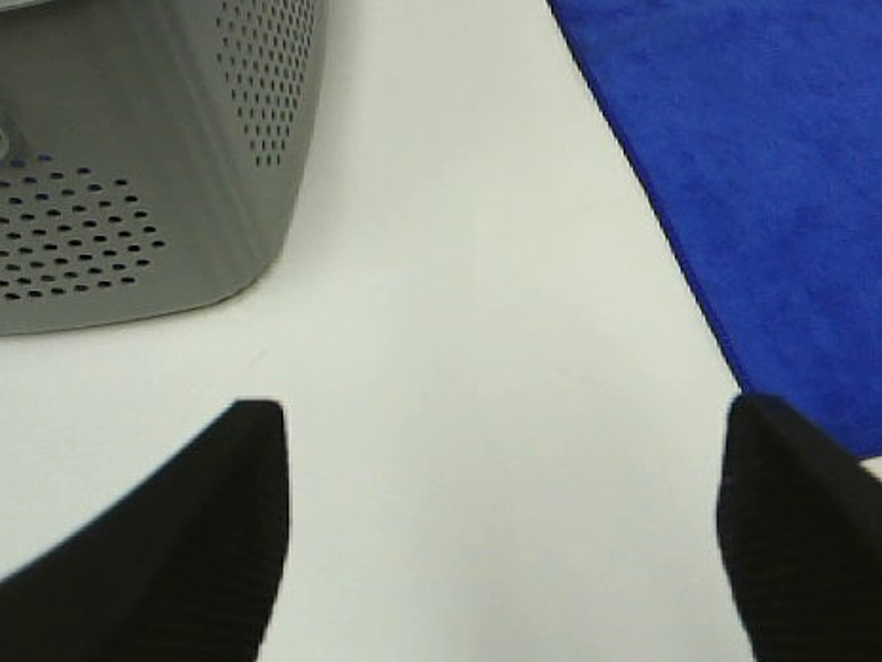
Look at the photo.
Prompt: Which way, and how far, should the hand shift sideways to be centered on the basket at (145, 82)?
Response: Left 0.127 m.

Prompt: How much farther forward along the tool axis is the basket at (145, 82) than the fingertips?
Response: Approx. 0.240 m.

